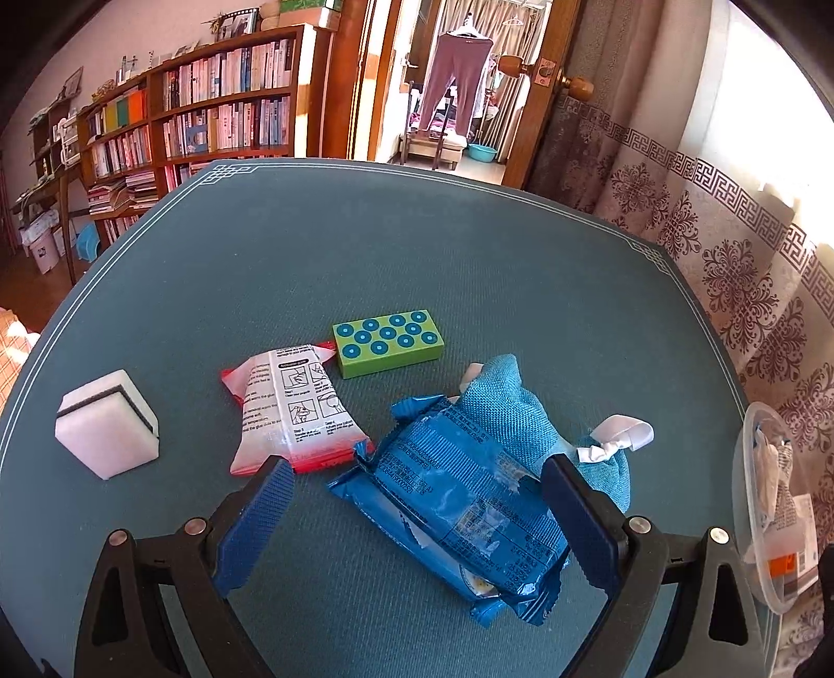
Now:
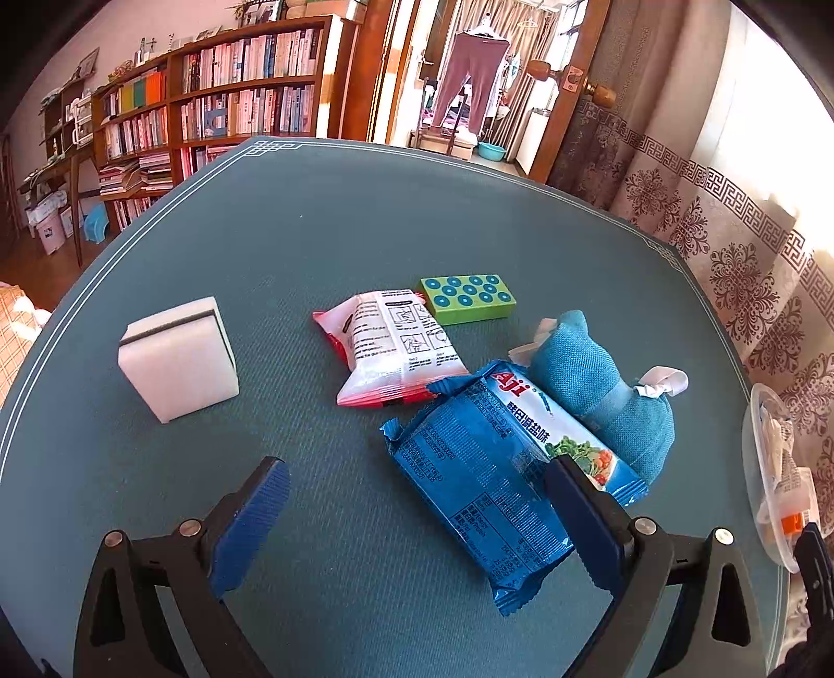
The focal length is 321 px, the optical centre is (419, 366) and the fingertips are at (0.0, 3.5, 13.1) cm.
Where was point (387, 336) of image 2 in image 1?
[274, 405]
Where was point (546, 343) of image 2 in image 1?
[458, 402]
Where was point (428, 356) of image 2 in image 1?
[316, 426]
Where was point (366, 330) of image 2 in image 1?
[254, 399]
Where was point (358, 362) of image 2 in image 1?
[244, 435]
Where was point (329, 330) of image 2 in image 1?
[234, 392]
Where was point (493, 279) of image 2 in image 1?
[420, 316]
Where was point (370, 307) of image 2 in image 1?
[262, 371]
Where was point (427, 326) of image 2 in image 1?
[319, 390]
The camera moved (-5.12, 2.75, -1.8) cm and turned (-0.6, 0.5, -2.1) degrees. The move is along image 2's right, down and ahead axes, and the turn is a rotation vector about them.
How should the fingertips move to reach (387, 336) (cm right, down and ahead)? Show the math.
In image 1: (274, 405)
Lens distortion: too large to triangulate
Depth by eye ≈ 15.1 cm
Right of the camera = (x - centre x) · depth / focal length = (387 - 419) · 15.1 / 321 = -1.5 cm
Down from the camera = (y - centre y) · depth / focal length = (336 - 366) · 15.1 / 321 = -1.4 cm
Offset = (right, down, depth) - fingertips = (-1.5, -1.4, 15.1) - (0.0, 3.5, 13.1) = (-1.5, -4.9, 2.0) cm
Between the fingers? no
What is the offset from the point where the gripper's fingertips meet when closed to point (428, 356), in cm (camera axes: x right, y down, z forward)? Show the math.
In image 1: (316, 426)
Lens distortion: small
Corrected for the turn = (316, 426) rotated by (0.6, -0.5, 2.1) degrees = (311, 419)
Disparity in x = 311 - 428 = -117 px
Pixels from centre = 311 - 419 = -108 px
Depth = (focal length · move right - pixels from centre · move ahead) / disparity = (321 · (-5.12) - (-108) · (-1.8)) / (-117) = (-1643.52 - 194.4) / (-117) = -1837.92 / (-117) = 15.7 cm
Right of the camera = (x - centre x) · depth / focal length = (428 - 419) · 15.7 / 321 = 0.4 cm
Down from the camera = (y - centre y) · depth / focal length = (356 - 366) · 15.7 / 321 = -0.5 cm
Offset = (right, down, depth) - fingertips = (0.4, -0.5, 15.7) - (0.0, 3.5, 13.1) = (0.4, -4.0, 2.6) cm
Between the fingers? no
